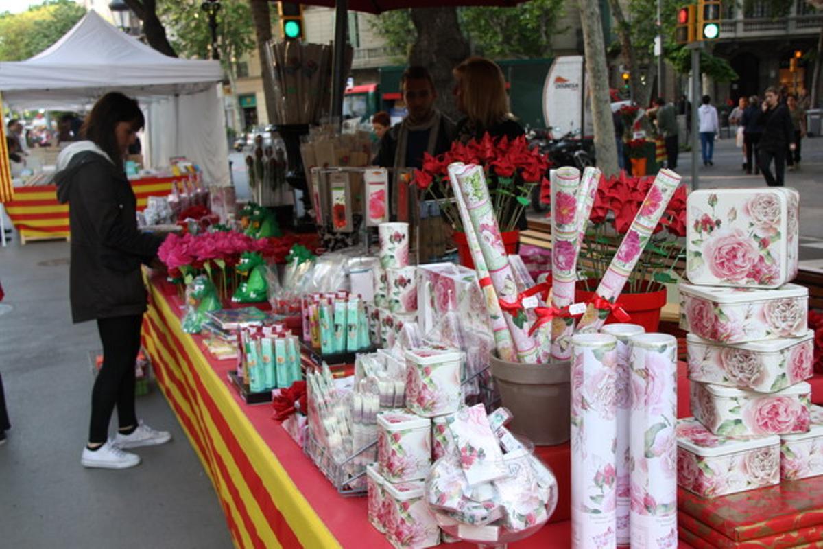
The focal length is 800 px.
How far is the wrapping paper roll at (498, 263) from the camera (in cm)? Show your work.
Edge pixels: (465, 164), (521, 362)
Physical size ≈ 41.2 cm
Size in the image = √((521 − 465)² + (362 − 164)²) = 206 px
Depth = focal length × physical size ÷ size in the image = 800 × 41.2 ÷ 206 = 160.0 cm
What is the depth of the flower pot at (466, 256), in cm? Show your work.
Edge pixels: (452, 239), (519, 240)
Physical size ≈ 21.0 cm
Size in the image = √((519 − 452)² + (240 − 239)²) = 67 px
Depth = focal length × physical size ÷ size in the image = 800 × 21.0 ÷ 67 = 250.7 cm
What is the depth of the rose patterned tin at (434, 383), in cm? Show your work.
Edge pixels: (432, 348), (432, 417)
Physical size ≈ 12.7 cm
Size in the image = 417 − 348 = 69 px
Depth = focal length × physical size ÷ size in the image = 800 × 12.7 ÷ 69 = 147.2 cm
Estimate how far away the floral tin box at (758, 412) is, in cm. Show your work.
Edge pixels: (691, 409), (810, 409)
Physical size ≈ 21.4 cm
Size in the image = 810 − 691 = 119 px
Depth = focal length × physical size ÷ size in the image = 800 × 21.4 ÷ 119 = 143.9 cm
